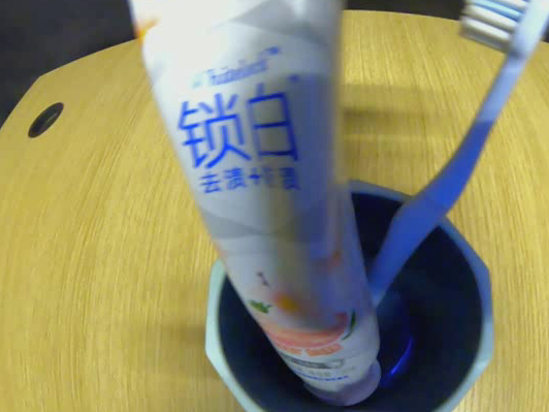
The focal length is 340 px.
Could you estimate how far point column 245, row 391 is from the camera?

7.1 cm.

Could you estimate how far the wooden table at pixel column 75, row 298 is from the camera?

19.0 cm.

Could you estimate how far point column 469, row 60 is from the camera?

22.6 cm.

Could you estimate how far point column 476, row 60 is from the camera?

22.5 cm.

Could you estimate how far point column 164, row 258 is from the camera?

18.9 cm.

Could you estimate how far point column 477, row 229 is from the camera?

16.1 cm.

